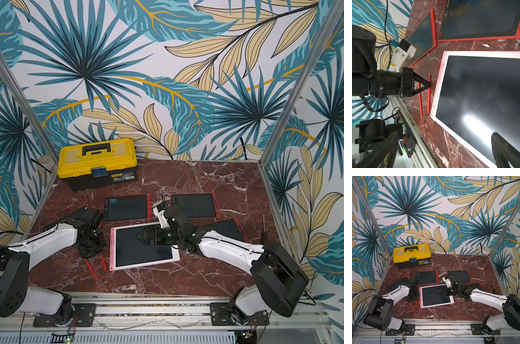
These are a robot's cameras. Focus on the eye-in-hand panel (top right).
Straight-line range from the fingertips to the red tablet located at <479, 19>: 22.5 cm.
